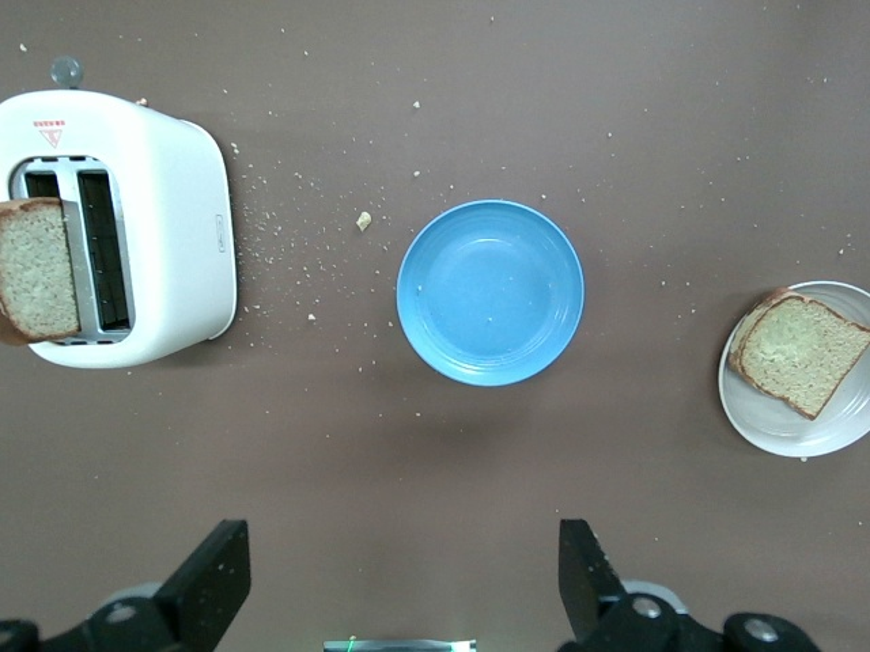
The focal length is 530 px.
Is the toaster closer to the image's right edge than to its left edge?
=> No
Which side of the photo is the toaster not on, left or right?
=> Right
